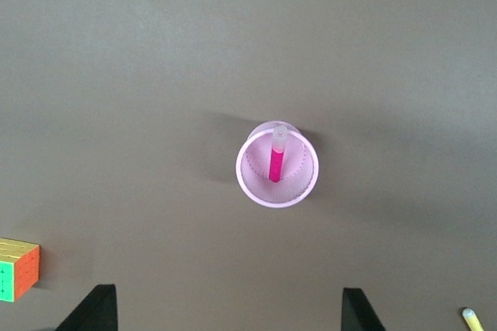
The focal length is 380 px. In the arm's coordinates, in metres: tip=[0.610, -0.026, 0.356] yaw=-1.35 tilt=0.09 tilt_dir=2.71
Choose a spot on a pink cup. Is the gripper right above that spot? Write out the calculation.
Pink cup: at (276, 165)
Spot straight below the gripper: (260, 169)
Error right in the picture: about 0.021 m
Error up in the picture: about 0.014 m
Picture right, in the arm's axes = (cos(yaw), sin(yaw)) = (cos(-1.35), sin(-1.35)) = (0.219, -0.976)
Picture up, in the arm's axes = (-sin(yaw), cos(yaw)) = (0.976, 0.219)
Move = error right * picture right + error up * picture up = 0.021 * (0.219, -0.976) + 0.014 * (0.976, 0.219) = (0.018, -0.017) m
Target = tip + move = (0.610, -0.026) + (0.018, -0.017) = (0.628, -0.043) m
Distance to move = sqrt(0.018^2 + (-0.017)^2) = 0.025 m
Lined up (within 0.02 m)? 0.025 >= 0.02, so no
